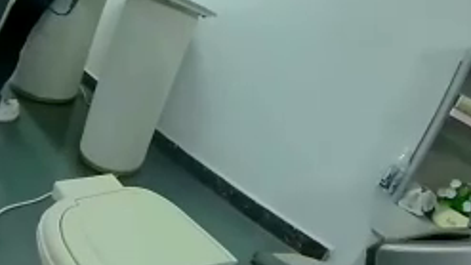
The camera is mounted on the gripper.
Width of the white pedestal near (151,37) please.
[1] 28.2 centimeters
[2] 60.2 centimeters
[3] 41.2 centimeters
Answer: [1] 28.2 centimeters
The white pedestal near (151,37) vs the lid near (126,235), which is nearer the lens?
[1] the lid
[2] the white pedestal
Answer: [1] the lid
